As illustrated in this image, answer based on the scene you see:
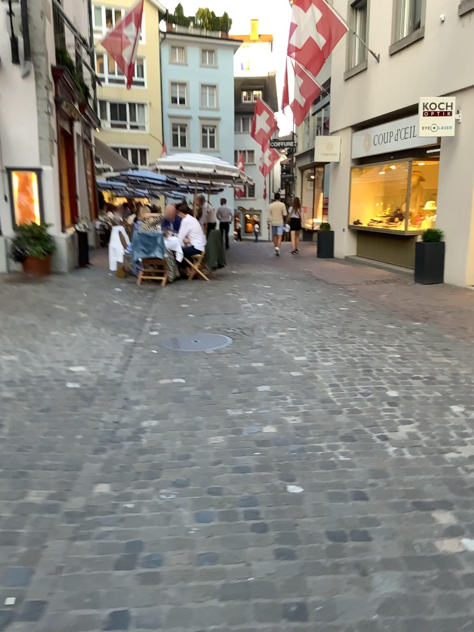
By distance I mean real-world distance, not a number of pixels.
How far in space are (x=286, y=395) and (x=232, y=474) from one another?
3.79 ft

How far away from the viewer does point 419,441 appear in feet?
9.73

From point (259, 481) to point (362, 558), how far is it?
26.6 inches

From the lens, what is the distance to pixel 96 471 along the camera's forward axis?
105 inches

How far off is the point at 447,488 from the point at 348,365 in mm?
1899

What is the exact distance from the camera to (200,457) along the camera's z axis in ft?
9.30

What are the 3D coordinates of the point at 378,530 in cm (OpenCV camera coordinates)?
(59, 92, 216)

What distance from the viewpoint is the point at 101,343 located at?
4984 mm

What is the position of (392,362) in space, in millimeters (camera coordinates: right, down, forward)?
(1330, 458, 4438)

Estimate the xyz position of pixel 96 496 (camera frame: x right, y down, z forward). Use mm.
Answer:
(-656, 880, 2455)

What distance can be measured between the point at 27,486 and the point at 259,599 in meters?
1.31

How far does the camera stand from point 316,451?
2846 mm

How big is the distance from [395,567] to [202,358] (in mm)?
2831

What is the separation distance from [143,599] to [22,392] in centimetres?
227

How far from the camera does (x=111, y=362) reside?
4.43 metres

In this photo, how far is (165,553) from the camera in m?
2.05

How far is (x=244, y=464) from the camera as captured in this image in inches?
108

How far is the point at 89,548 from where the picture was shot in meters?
2.08
